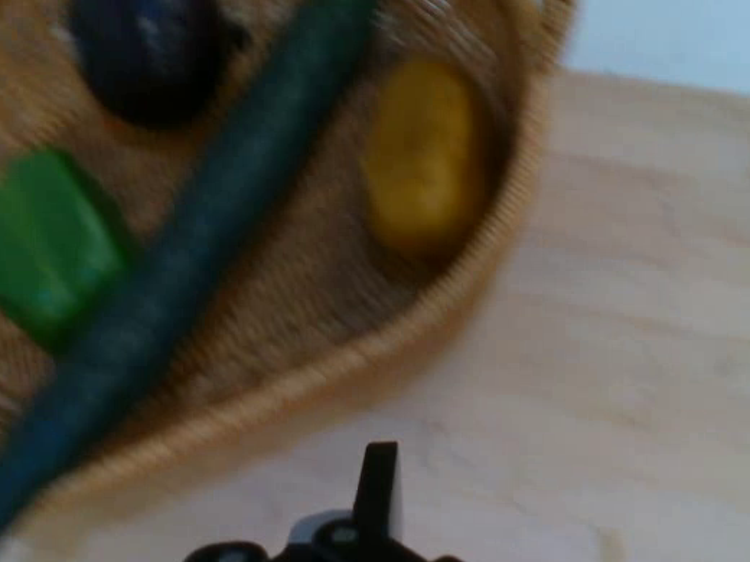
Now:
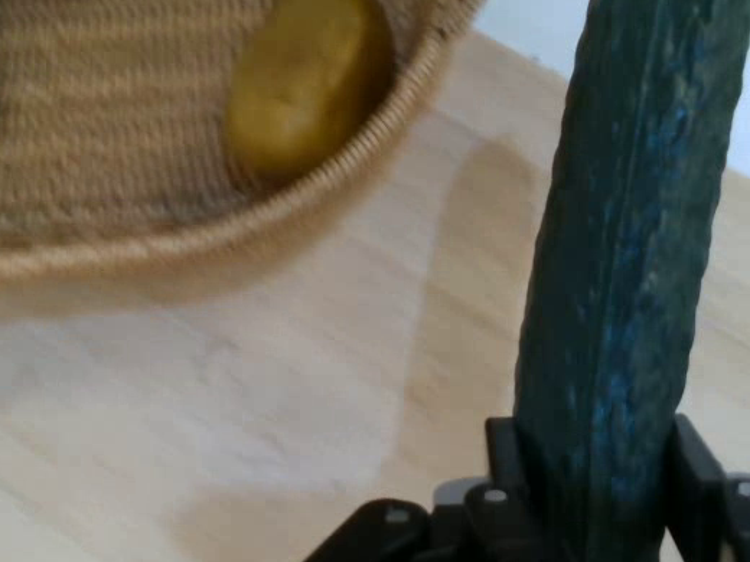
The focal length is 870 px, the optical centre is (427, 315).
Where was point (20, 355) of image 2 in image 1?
[257, 496]
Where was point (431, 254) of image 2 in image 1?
[594, 280]
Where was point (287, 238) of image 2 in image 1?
[455, 311]
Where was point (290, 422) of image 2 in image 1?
[523, 479]
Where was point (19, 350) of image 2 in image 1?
[255, 493]
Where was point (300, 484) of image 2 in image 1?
[555, 534]
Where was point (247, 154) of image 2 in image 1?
[402, 247]
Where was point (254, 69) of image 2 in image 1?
[385, 169]
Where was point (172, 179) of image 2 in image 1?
[333, 293]
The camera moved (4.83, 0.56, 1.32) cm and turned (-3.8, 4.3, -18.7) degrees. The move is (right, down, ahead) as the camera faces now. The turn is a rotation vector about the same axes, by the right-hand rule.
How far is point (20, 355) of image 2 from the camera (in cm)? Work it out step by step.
In image 1: (257, 496)
Lens distortion: small
With the camera's turn undone = (257, 496) rotated by (3.8, -4.3, 18.7) degrees = (150, 365)
Parallax in x = 150 - 20 = 130 px
Pixels from centre = 150 - 427 = -277 px
Depth = (focal length * move right - pixels from centre * move ahead) / parallax = (870 * 4.83 - (-277) * 1.32) / 130 = (4202.1 - (-365.64)) / 130 = 4567.74 / 130 = 35.1 cm
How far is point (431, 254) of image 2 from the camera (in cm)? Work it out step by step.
In image 1: (594, 280)
Lens distortion: small
With the camera's turn undone = (594, 280) rotated by (3.8, -4.3, 18.7) degrees = (540, 268)
Parallax in x = 540 - 431 = 109 px
Pixels from centre = 540 - 427 = 113 px
Depth = (focal length * move right - pixels from centre * move ahead) / parallax = (870 * 4.83 - 113 * 1.32) / 109 = (4202.1 - 149.16) / 109 = 4052.94 / 109 = 37.2 cm
